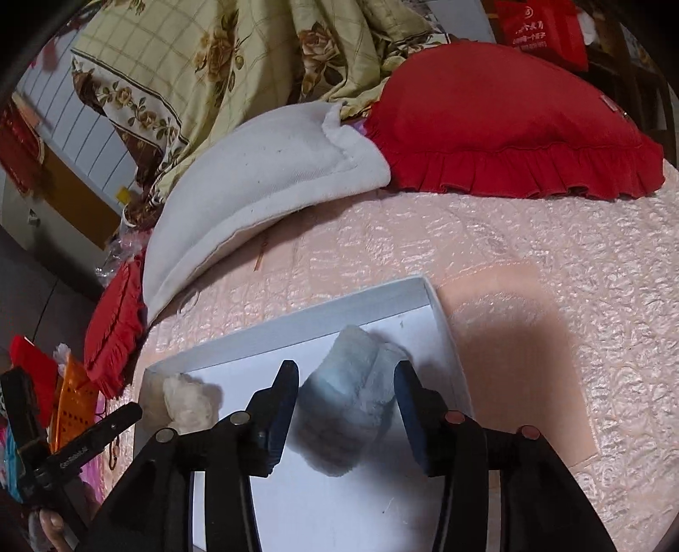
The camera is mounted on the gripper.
> Tell me the distance from the viewpoint to the spot at pixel (x=239, y=182). [cm] Just the number.
23.3
> Tell me the distance from the viewpoint to the pale blue fluffy scrunchie at (x=352, y=399). [cm] Just the number.
11.8
> Tell me the distance from the viewpoint to the spot at pixel (x=470, y=150). [cm] Just the number.
18.7
